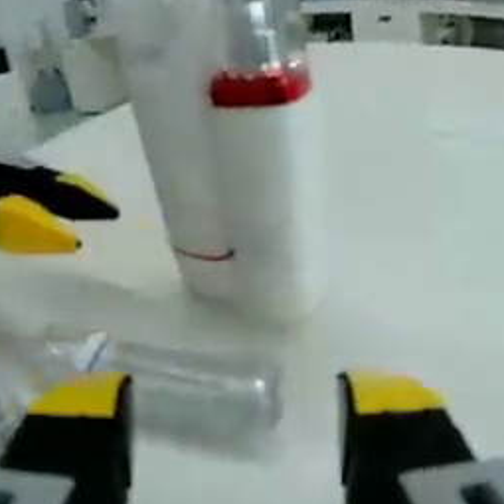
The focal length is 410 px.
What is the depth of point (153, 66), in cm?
16.9
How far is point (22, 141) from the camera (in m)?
1.954
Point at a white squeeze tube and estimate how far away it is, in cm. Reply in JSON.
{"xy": [265, 123], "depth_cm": 16.2}
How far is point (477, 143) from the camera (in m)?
0.394
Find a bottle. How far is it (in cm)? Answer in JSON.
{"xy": [208, 400], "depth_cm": 15.4}
